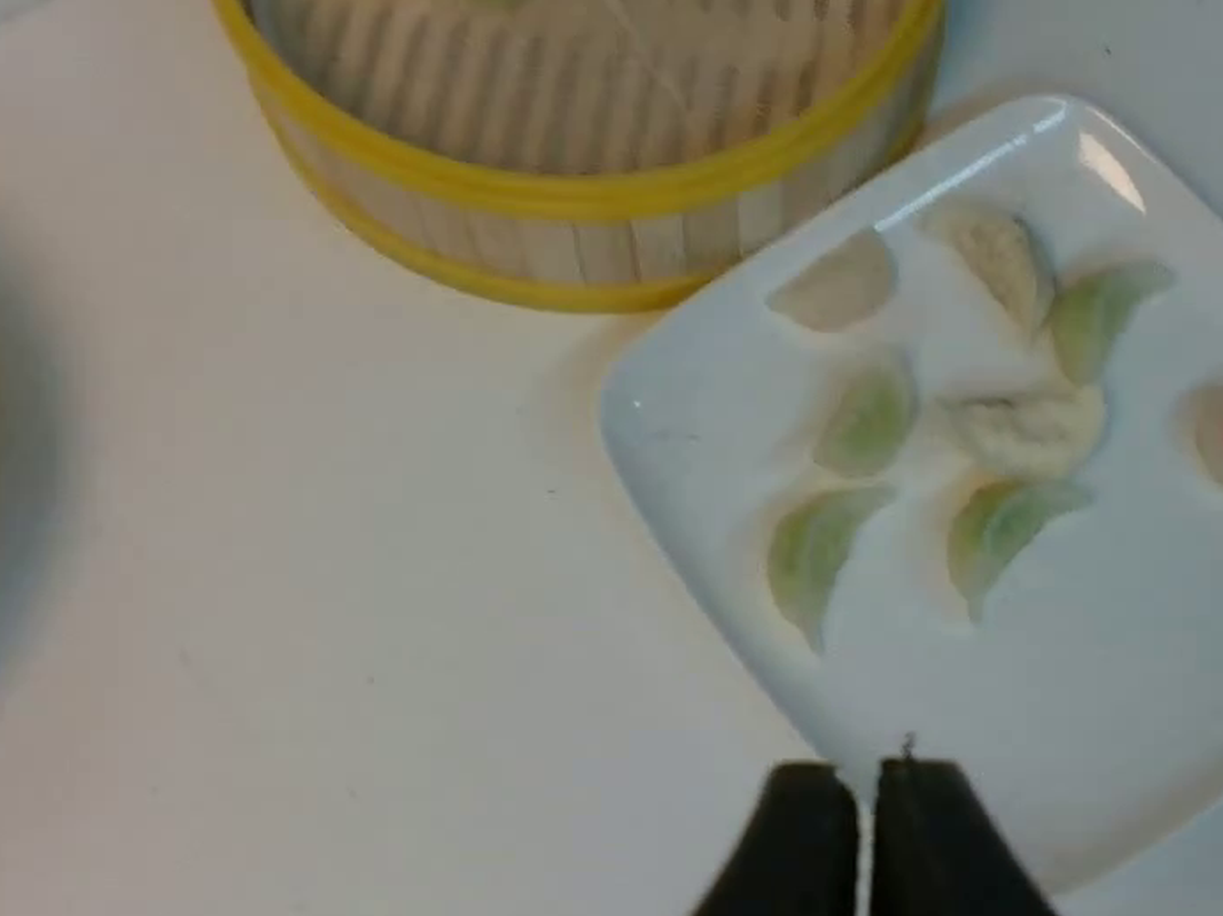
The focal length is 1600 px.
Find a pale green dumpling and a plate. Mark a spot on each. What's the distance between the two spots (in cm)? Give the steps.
Pale green dumpling: at (1005, 516), depth ≈ 50.3 cm
Plate: at (1193, 613), depth ≈ 51.1 cm
Offset in the image plane ≈ 6.8 cm
Depth offset = 51.1 − 50.3 = 0.8 cm
Distance = √(offset in the image plane² + depth offset²) = √(6.8² + 0.8²) = 6.8 cm
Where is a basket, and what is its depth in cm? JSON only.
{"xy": [484, 139], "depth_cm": 54.3}
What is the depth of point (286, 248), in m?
0.561
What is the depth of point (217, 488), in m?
0.524
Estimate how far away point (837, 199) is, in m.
0.554
